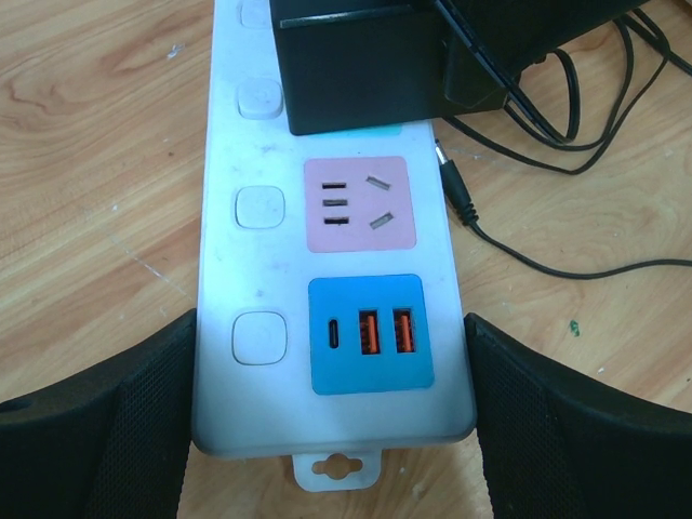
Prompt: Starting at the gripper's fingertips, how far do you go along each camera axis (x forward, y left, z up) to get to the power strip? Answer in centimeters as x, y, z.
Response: (-2.2, 0.2, -1.2)

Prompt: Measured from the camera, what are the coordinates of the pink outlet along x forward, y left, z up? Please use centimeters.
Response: (14.8, -0.5, 2.4)

